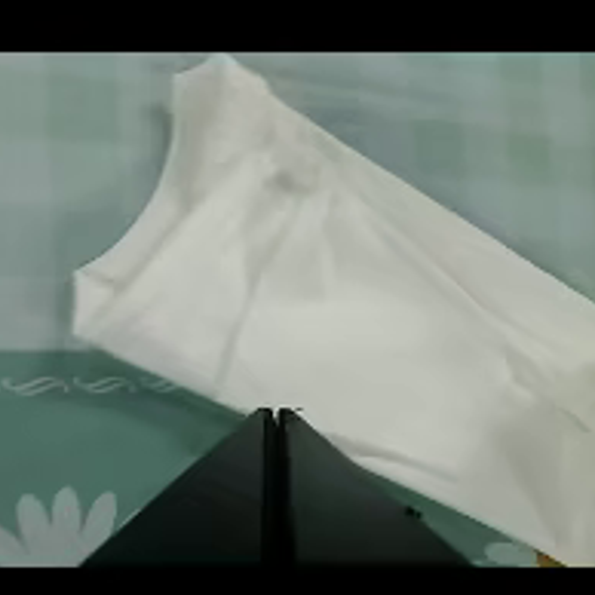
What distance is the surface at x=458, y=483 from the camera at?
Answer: Depth: 45.4 centimetres.
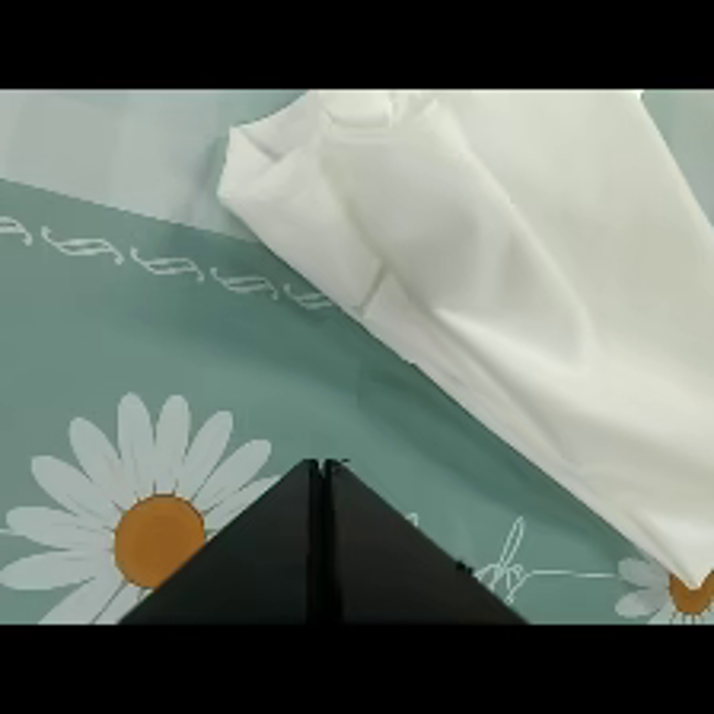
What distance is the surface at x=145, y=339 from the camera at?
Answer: Depth: 31.1 centimetres.
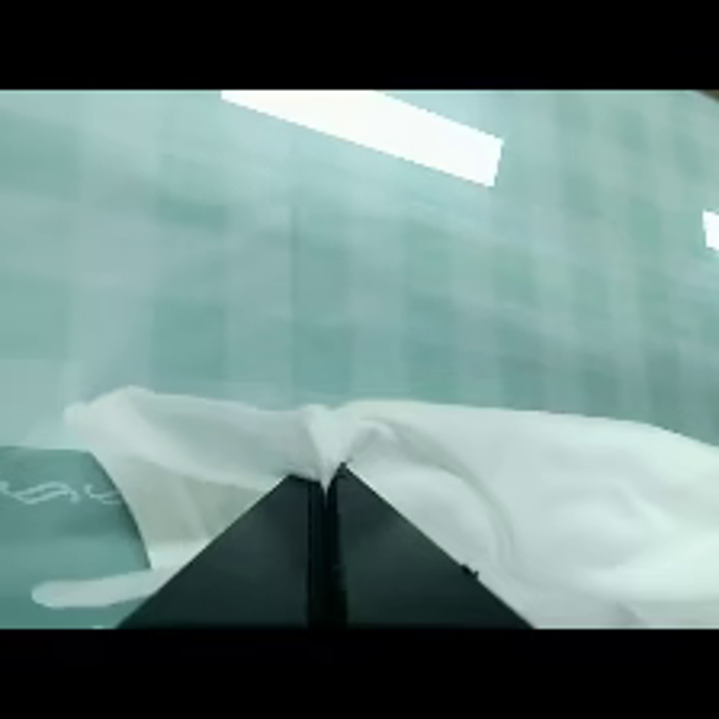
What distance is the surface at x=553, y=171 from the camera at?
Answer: Depth: 56.4 centimetres.
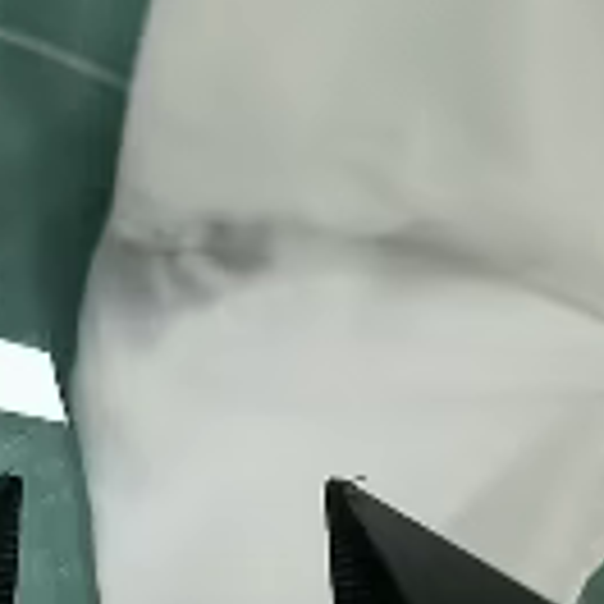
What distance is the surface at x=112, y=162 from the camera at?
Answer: Depth: 14.8 centimetres.
